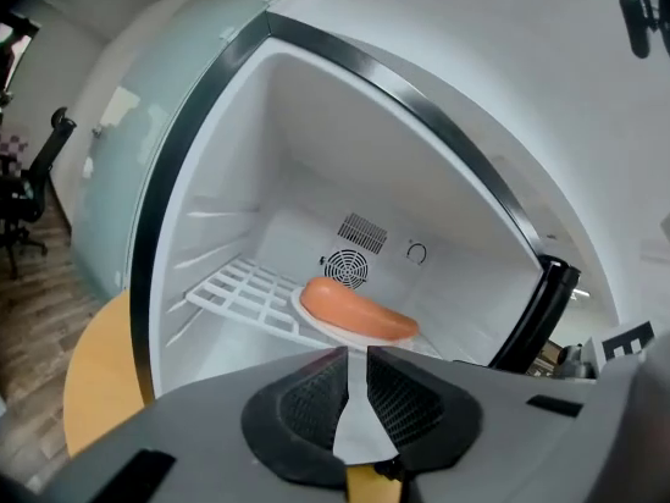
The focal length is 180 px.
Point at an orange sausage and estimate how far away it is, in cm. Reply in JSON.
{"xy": [326, 299], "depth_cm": 19.1}
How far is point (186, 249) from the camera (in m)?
0.107
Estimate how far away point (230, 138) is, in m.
0.097
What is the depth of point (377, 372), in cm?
9.4
